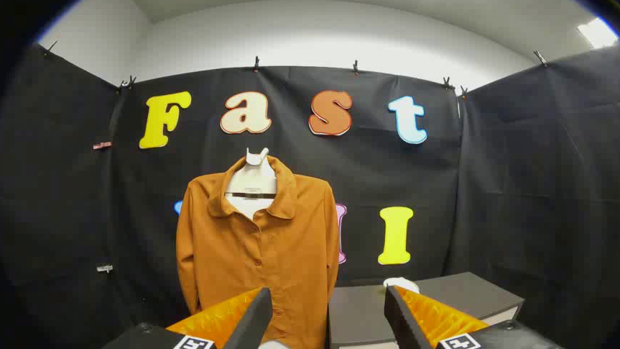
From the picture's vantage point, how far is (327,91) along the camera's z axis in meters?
1.053

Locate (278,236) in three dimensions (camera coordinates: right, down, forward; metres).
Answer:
(-0.079, 0.170, 0.547)

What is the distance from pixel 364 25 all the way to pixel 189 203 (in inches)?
57.24

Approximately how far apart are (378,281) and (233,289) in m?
0.710

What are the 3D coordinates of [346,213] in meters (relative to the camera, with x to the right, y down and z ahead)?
(0.156, 0.190, 0.985)

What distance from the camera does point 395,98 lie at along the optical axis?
106.8cm

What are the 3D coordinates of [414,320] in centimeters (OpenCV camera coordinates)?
(5.0, 8.2, 8.6)

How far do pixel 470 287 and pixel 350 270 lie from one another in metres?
0.556

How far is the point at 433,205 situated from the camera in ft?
3.269

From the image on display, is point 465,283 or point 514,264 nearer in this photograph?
point 465,283

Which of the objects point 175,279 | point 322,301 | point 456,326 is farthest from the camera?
point 175,279

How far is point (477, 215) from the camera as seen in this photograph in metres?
0.911

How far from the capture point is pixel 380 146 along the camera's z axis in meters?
1.024

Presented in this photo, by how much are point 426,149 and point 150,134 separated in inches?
52.86

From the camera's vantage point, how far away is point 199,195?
0.565 metres

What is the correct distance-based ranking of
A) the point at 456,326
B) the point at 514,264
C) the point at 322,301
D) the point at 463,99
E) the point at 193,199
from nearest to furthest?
the point at 456,326
the point at 322,301
the point at 193,199
the point at 514,264
the point at 463,99

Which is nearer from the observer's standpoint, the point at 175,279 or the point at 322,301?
the point at 322,301

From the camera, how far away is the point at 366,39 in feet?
3.752

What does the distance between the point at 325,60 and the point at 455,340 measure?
129.4 cm

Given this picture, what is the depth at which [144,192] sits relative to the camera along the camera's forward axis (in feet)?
2.923

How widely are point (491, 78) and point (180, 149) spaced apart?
77.43 inches

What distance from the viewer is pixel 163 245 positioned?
86.4cm

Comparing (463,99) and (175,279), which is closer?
(175,279)
